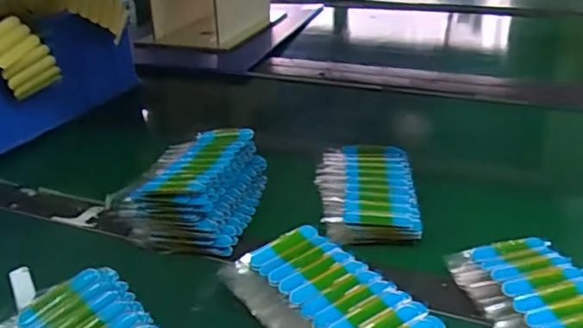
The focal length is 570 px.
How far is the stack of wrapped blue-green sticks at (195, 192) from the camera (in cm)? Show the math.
Opposite edges: (105, 199), (261, 198)
Real size ≈ 15.5 cm
Size in the image = sqrt((261 - 105)^2 + (199 - 198)^2) = 156 px
Distance = focal length * real size / size in the image = 570 * 15.5 / 156 = 56.6 cm
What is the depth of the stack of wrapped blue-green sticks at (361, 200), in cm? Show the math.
Opposite edges: (319, 194), (416, 195)
Real size ≈ 9.8 cm
Size in the image = sqrt((416 - 319)^2 + (195 - 194)^2) = 97 px
Distance = focal length * real size / size in the image = 570 * 9.8 / 97 = 57.6 cm
